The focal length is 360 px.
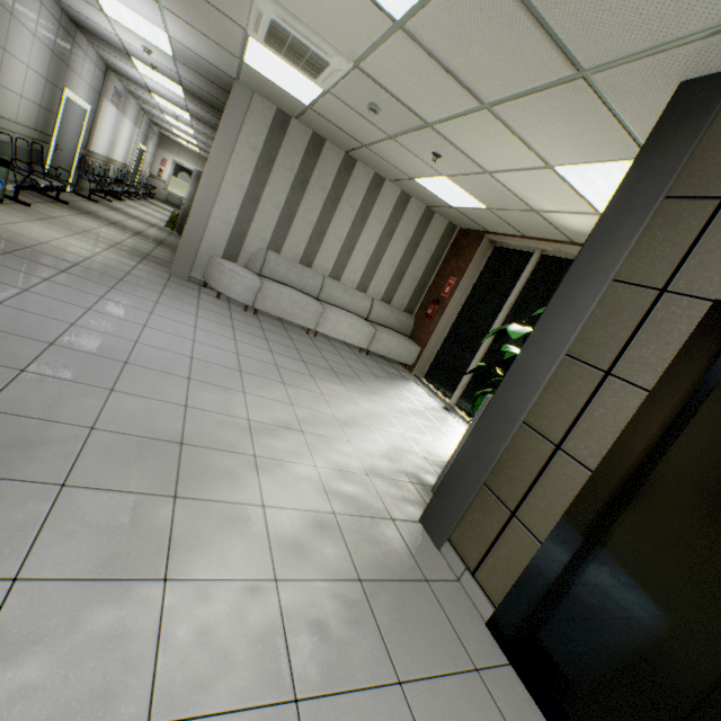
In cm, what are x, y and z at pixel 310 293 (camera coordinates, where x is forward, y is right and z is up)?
(716, -100, 133)

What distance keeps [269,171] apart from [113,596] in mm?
6539

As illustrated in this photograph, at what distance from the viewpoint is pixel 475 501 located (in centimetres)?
247

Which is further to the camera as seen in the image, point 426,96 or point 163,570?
point 426,96

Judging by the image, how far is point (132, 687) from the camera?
3.87 ft

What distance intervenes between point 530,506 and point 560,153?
3.20 meters

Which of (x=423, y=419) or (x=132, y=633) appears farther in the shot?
(x=423, y=419)

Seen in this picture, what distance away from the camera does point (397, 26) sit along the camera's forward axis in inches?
111

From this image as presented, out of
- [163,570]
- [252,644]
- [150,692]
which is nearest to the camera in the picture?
[150,692]

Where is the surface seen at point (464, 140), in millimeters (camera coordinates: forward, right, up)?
(4027, 1164, 2460)

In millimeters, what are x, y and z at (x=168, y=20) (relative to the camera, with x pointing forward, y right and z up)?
(4719, -2514, 4446)

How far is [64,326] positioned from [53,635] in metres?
2.71

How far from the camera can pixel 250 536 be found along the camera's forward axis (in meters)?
1.95

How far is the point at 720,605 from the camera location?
148 cm

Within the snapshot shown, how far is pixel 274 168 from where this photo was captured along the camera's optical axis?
20.8ft

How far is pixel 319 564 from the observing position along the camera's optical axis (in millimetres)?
1986

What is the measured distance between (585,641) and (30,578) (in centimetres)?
249

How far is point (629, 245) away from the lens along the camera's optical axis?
6.82 feet

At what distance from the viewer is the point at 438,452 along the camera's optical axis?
436cm

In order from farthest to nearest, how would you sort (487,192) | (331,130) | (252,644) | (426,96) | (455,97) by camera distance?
1. (331,130)
2. (487,192)
3. (426,96)
4. (455,97)
5. (252,644)

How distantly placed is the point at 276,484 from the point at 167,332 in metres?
2.46

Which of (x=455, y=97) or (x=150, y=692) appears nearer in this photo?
(x=150, y=692)

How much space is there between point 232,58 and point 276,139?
1.36 meters
